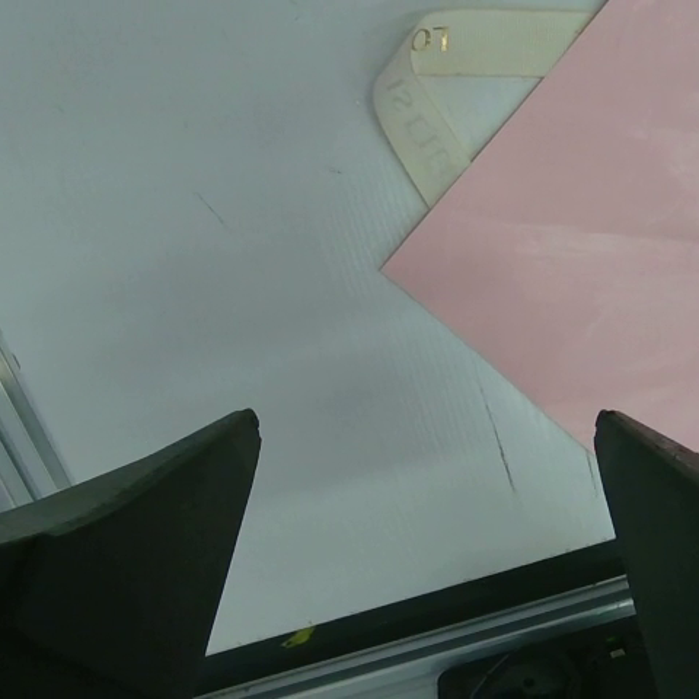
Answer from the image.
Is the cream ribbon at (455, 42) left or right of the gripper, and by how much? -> right 1 cm
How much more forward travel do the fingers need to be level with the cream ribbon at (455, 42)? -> approx. 16 cm
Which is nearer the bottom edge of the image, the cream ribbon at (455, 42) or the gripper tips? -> the gripper tips
